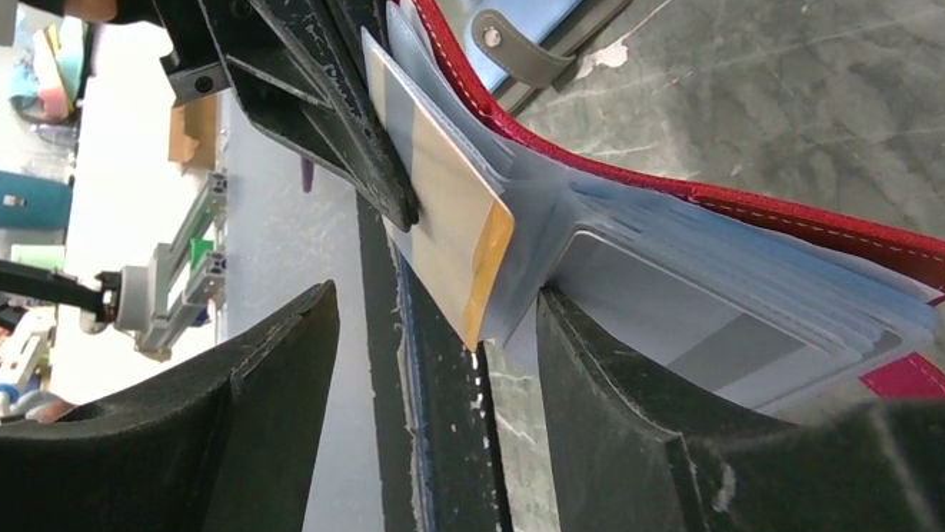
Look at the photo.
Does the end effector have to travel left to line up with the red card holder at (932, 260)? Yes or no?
No
